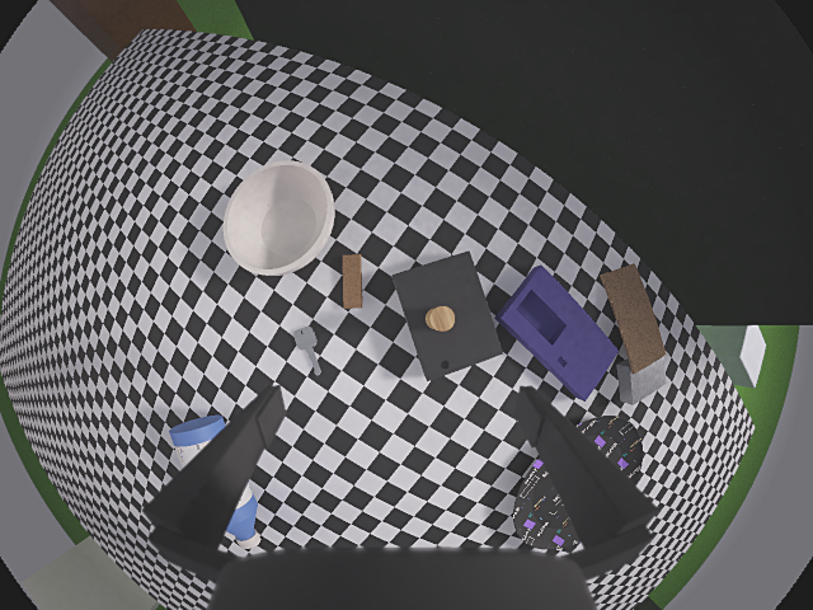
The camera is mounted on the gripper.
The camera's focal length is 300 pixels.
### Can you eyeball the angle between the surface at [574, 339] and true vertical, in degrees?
90

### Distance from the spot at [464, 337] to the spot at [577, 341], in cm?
13

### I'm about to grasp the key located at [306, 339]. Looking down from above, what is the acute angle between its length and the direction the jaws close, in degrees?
70

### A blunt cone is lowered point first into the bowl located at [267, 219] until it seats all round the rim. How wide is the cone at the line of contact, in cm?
11

